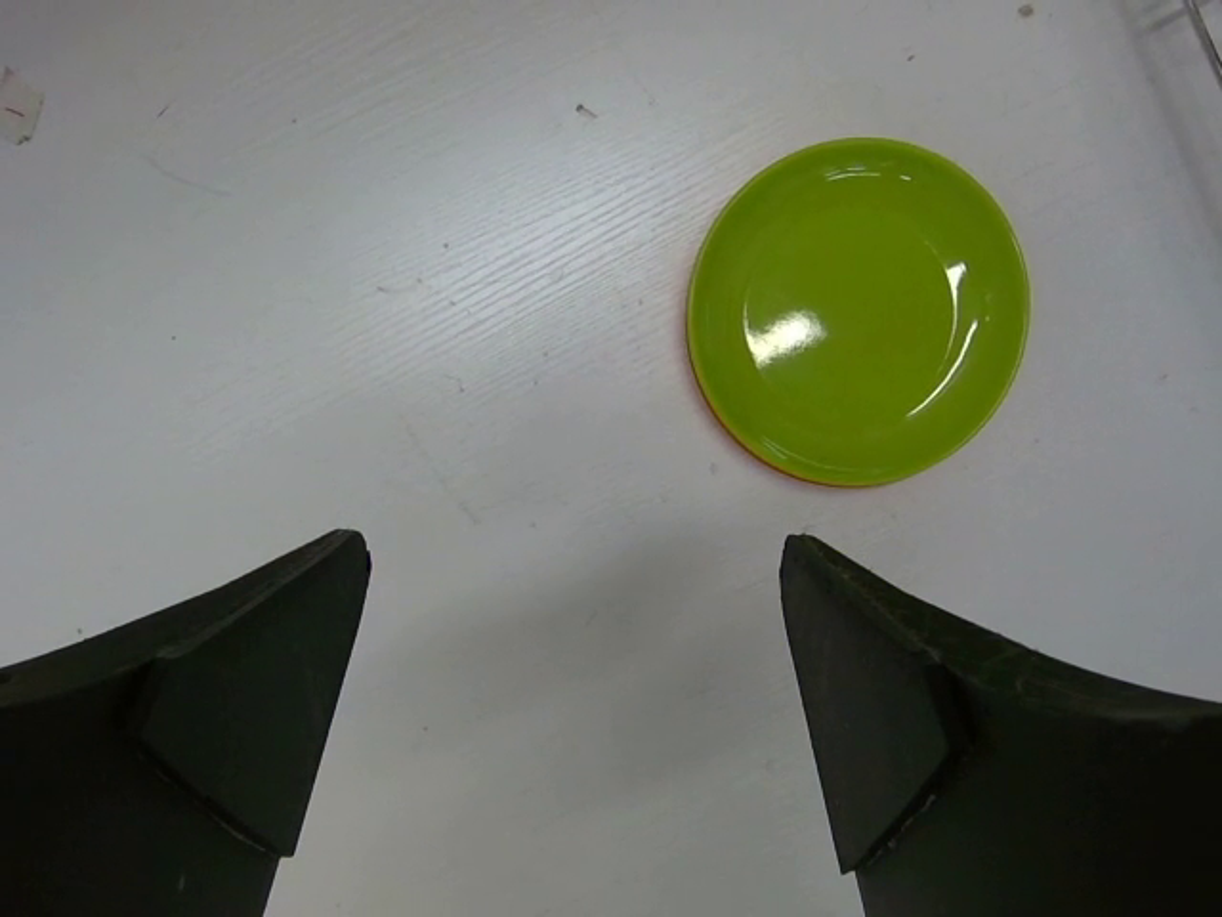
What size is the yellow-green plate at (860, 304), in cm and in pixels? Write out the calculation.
Actual size ≈ 15.1 cm
Edges: (858, 140), (858, 484)
Apparent size = 484 - 140 = 344 px
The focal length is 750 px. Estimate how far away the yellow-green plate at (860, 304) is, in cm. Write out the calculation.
Depth = focal length * actual size / apparent size = 750 * 15.1 / 344 = 32.9 cm
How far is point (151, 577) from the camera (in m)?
0.366
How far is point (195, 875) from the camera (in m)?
0.090
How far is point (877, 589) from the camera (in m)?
0.109
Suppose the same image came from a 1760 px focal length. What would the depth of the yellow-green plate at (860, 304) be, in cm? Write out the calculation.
Depth = focal length * actual size / apparent size = 1760 * 15.1 / 344 = 77.3 cm
